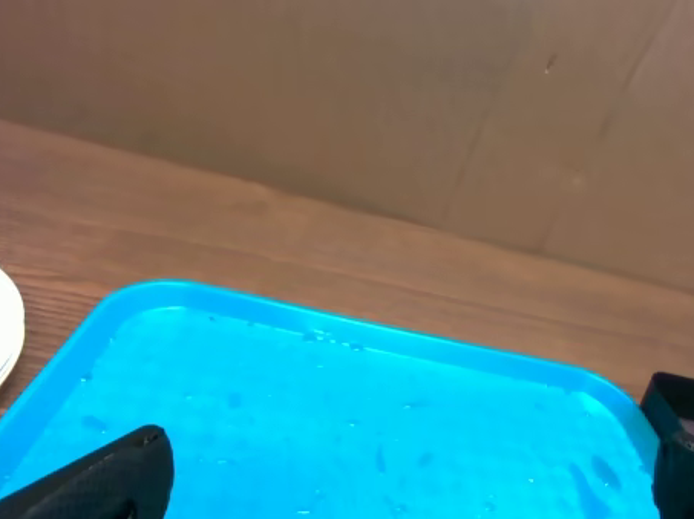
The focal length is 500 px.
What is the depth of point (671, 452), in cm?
9.1
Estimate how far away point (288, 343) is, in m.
0.36
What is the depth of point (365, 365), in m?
0.37
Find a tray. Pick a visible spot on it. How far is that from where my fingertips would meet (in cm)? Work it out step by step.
Where the fingertips would meet: pixel (410, 453), depth ≈ 9.5 cm
Tray: pixel (373, 437), depth ≈ 31.0 cm
Ahead = object depth − fingertip depth = 31.0 − 9.5 = 21.5 cm
Right of the fingertips ≈ -2.5 cm
Down from the fingertips ≈ 6.6 cm
Total distance = √(ahead² + right² + down²) = √(21.5² + (-2.5)² + 6.6²) = 22.6 cm
